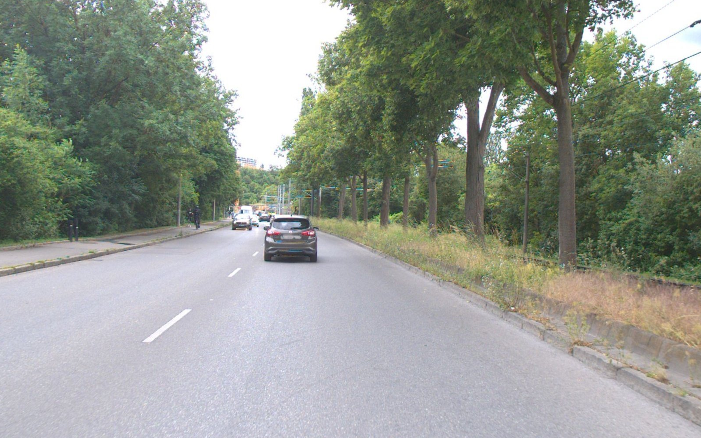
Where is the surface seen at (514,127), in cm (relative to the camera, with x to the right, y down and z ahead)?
(1331, -712, 5728)

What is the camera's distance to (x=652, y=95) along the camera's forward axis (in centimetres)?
4012

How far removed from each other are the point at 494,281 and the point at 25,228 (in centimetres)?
1985

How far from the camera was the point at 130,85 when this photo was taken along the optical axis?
36.4 meters

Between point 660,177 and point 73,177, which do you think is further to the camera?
point 660,177

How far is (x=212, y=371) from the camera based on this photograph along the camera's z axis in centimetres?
684

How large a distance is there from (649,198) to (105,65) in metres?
27.9

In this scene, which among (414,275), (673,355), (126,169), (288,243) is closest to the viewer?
(673,355)

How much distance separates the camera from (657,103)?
41.3 metres

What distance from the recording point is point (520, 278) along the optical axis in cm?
1122

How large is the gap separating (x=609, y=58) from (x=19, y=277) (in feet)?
132

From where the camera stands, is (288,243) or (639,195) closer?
(288,243)

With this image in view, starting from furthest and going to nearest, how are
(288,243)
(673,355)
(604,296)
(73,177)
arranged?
1. (73,177)
2. (288,243)
3. (604,296)
4. (673,355)

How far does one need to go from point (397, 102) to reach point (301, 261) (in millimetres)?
5937

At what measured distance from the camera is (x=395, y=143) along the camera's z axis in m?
23.1

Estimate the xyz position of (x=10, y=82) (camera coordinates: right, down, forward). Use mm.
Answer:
(-15554, -5936, 32345)

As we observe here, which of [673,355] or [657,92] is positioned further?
[657,92]

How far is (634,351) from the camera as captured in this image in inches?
298

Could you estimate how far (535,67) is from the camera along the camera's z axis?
1845cm

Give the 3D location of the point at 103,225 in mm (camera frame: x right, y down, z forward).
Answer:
(-12059, 296, 34606)

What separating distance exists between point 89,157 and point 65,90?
10.7 feet

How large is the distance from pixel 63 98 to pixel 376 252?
16824 mm

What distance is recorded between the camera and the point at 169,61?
35.3 metres
